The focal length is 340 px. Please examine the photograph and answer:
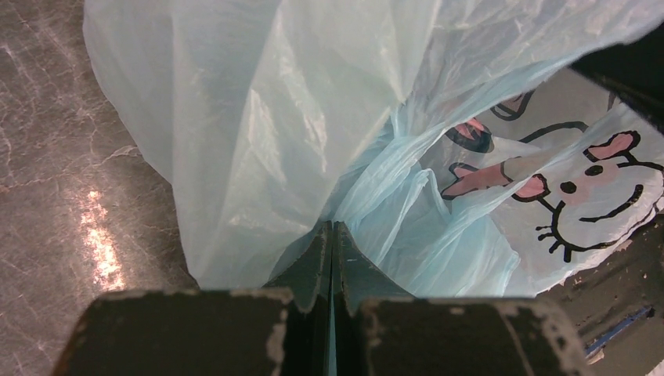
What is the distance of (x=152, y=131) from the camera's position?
0.12 meters

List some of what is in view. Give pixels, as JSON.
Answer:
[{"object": "film", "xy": [273, 118]}]

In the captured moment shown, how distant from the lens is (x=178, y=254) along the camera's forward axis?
0.429 feet

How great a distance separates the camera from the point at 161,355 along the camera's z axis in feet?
0.10

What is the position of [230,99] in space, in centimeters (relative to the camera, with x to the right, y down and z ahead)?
(-4.1, -3.5, 13.0)

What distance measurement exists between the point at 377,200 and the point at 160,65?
102 millimetres

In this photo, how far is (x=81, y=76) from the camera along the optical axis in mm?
117

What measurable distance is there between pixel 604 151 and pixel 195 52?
0.18 metres

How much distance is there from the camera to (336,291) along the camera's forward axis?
81 mm

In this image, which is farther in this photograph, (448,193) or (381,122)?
(448,193)

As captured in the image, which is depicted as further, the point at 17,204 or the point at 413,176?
the point at 413,176

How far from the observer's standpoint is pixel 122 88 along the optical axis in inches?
4.77

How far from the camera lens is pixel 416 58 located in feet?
0.46

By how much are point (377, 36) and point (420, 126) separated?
4.3 centimetres

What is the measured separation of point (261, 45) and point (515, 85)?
0.11 m

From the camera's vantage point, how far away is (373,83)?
0.446 feet

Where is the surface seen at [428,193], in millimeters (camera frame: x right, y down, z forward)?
(44, 2, 165)

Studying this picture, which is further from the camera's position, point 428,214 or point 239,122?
point 428,214
